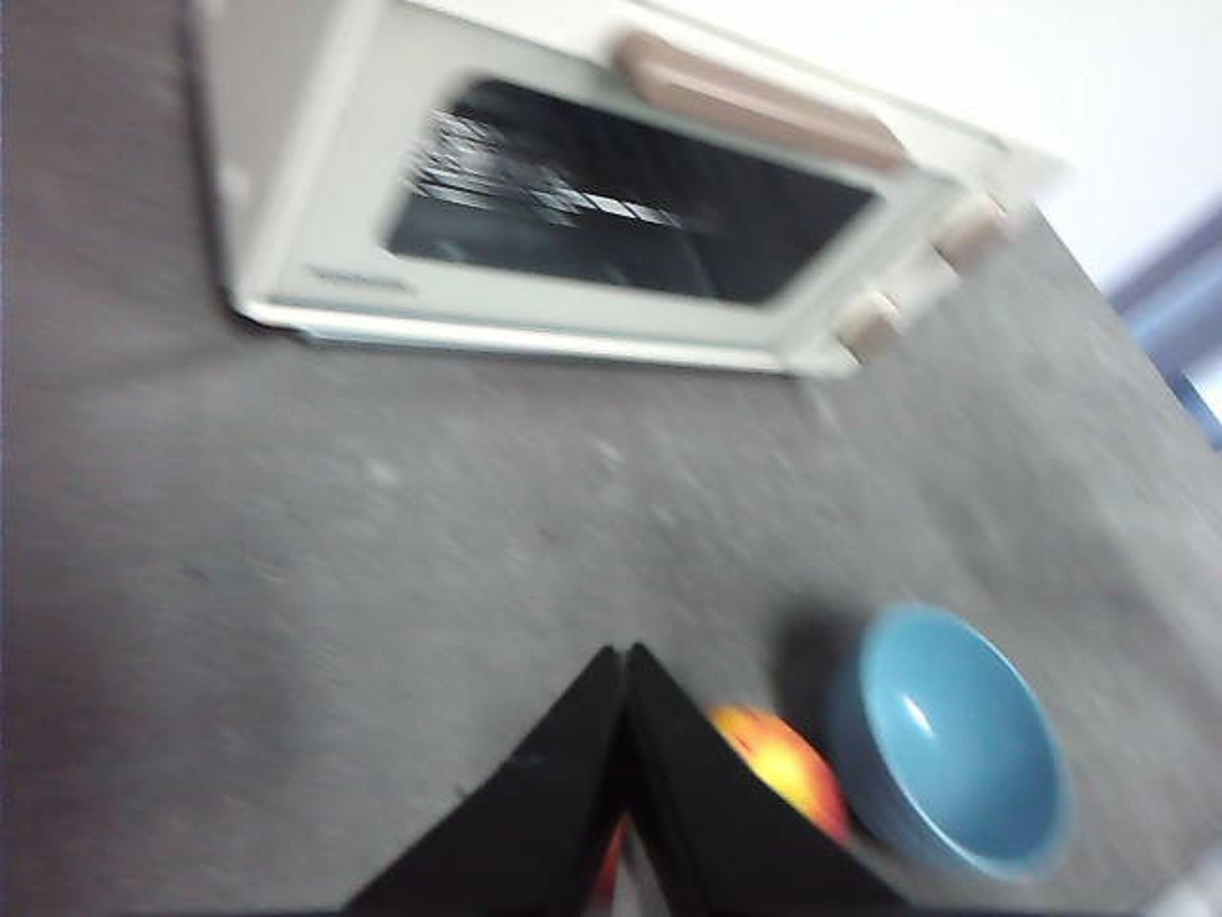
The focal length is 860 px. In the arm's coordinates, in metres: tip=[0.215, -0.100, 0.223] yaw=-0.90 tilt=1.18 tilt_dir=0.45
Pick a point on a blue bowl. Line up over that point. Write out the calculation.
Blue bowl: at (944, 749)
Spot straight below the gripper: below the picture
Gap right in the picture: about 0.291 m
Gap up in the picture: about 0.140 m
Picture right, in the arm's axes = (cos(yaw), sin(yaw)) = (cos(-0.90), sin(-0.90)) = (0.622, -0.783)
Picture up, in the arm's axes = (-sin(yaw), cos(yaw)) = (0.783, 0.622)
Move = gap right * picture right + gap up * picture up = 0.291 * (0.622, -0.783) + 0.140 * (0.783, 0.622) = (0.291, -0.141) m
Target = tip + move = (0.215, -0.100) + (0.291, -0.141) = (0.506, -0.241) m
Length of the move = sqrt(0.291^2 + (-0.141)^2) = 0.323 m
Already lined up (within 0.02 m)? 0.323 >= 0.02, so no
